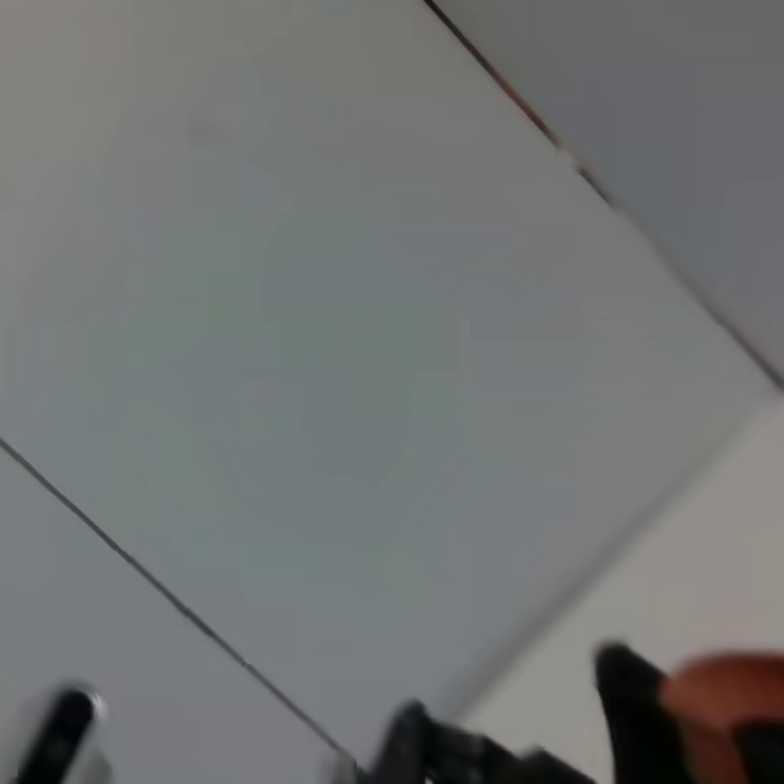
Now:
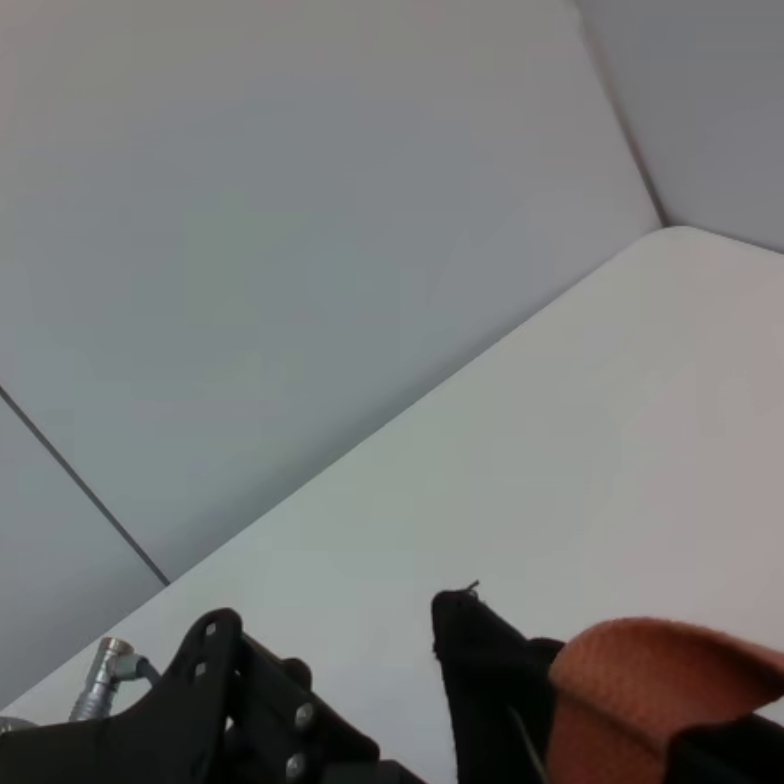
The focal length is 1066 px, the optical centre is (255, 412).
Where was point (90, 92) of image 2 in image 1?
[268, 378]
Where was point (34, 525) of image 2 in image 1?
[278, 760]
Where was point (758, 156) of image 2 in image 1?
out of view
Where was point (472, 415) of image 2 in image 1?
[664, 595]
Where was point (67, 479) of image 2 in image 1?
[301, 711]
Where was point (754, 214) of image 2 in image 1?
out of view
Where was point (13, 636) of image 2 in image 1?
out of view
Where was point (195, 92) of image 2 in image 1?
[351, 361]
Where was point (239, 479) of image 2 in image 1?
[457, 692]
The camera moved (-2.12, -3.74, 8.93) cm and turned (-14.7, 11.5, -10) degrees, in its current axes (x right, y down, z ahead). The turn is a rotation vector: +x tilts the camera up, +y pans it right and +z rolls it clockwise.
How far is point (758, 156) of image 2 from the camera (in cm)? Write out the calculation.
Same point in image 1: out of view, so can't triangulate
Depth ≈ 58.0 cm
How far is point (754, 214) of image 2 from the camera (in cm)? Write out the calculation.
Same point in image 1: out of view, so can't triangulate
Depth ≈ 61.8 cm
